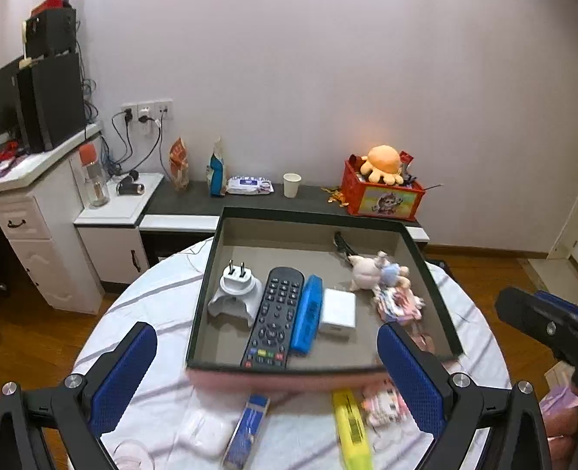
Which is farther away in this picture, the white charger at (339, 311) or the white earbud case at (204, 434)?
The white charger, I'd say.
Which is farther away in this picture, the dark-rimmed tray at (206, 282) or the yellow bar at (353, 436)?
The dark-rimmed tray, I'd say.
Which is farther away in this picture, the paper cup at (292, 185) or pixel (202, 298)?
The paper cup at (292, 185), I'd say.
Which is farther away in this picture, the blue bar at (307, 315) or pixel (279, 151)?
Pixel (279, 151), I'd say.
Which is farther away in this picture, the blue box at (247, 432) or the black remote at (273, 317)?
The black remote, I'd say.
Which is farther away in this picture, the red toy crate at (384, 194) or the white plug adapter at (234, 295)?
The red toy crate, I'd say.
